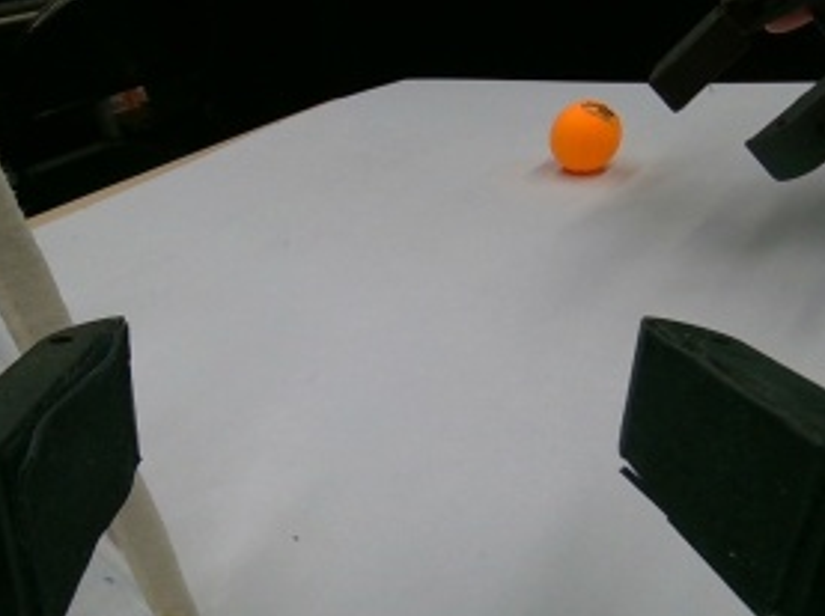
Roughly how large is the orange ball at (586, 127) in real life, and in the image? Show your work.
Actual size ≈ 4.0 cm
Endpoints: (586, 102), (586, 174)
Size in pixels = 174 - 102 = 72 px
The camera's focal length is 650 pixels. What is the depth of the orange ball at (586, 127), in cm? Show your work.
Distance from the camera = focal length * actual size / size in pixels = 650 * 4.0 / 72 = 36.1 cm
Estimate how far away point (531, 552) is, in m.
0.17
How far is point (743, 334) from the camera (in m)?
0.24
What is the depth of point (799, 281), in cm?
26.4
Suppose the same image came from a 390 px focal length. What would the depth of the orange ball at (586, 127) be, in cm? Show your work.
Distance from the camera = focal length * actual size / size in pixels = 390 * 4.0 / 72 = 21.7 cm
